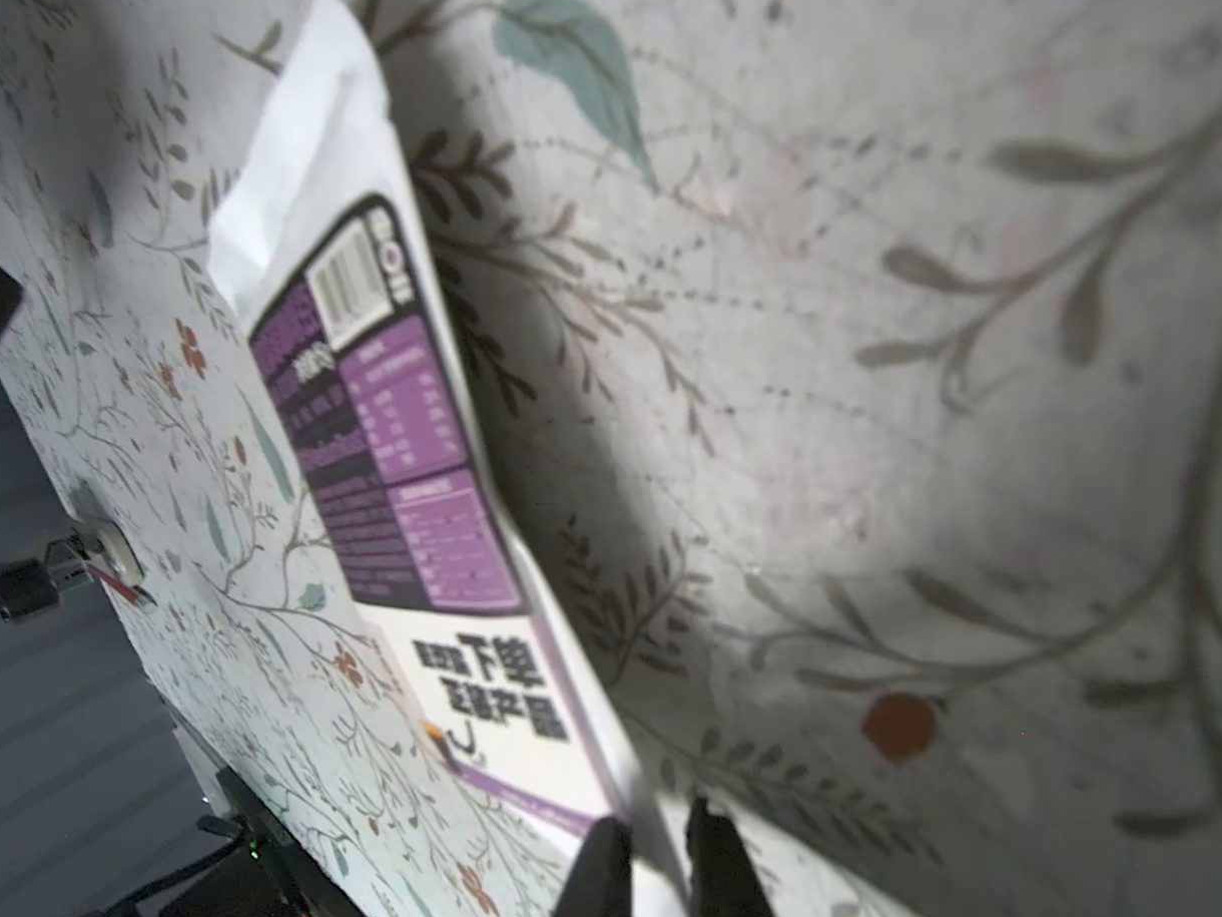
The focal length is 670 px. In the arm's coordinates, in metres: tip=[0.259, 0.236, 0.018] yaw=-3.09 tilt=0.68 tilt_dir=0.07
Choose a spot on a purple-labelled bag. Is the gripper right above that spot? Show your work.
Purple-labelled bag: at (403, 462)
Where the gripper would land: (727, 784)
Gap right in the picture ~ -0.057 m
Gap up in the picture ~ 0.039 m
Picture right, in the arm's axes = (cos(yaw), sin(yaw)) = (cos(-3.09), sin(-3.09)) = (-0.999, -0.052)
Picture up, in the arm's axes = (-sin(yaw), cos(yaw)) = (0.052, -0.999)
Move = gap right * picture right + gap up * picture up = -0.057 * (-0.999, -0.052) + 0.039 * (0.052, -0.999) = (0.059, -0.036) m
New position = tip + move = (0.259, 0.236) + (0.059, -0.036) = (0.318, 0.200) m
Length of the move = sqrt(0.059**2 + (-0.036)**2) = 0.069 m
Lined up (within 0.02 m)? 0.069 >= 0.02, so no
